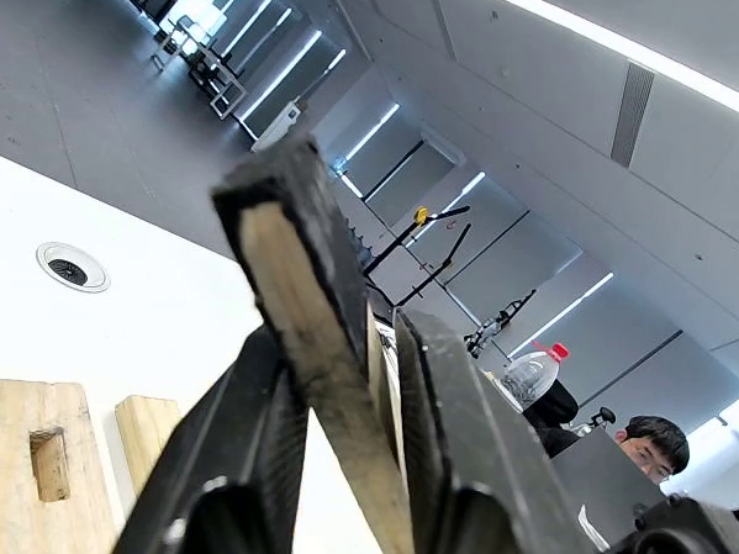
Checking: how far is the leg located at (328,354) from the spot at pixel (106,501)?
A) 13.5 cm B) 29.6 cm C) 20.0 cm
C) 20.0 cm
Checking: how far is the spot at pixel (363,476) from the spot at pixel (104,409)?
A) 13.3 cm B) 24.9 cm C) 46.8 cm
B) 24.9 cm
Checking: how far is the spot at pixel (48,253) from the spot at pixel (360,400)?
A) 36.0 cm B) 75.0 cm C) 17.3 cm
A) 36.0 cm
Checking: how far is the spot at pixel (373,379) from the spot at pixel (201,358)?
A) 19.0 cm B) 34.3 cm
B) 34.3 cm
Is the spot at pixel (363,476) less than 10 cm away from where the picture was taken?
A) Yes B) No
A) Yes
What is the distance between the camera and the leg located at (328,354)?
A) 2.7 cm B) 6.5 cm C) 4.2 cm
B) 6.5 cm
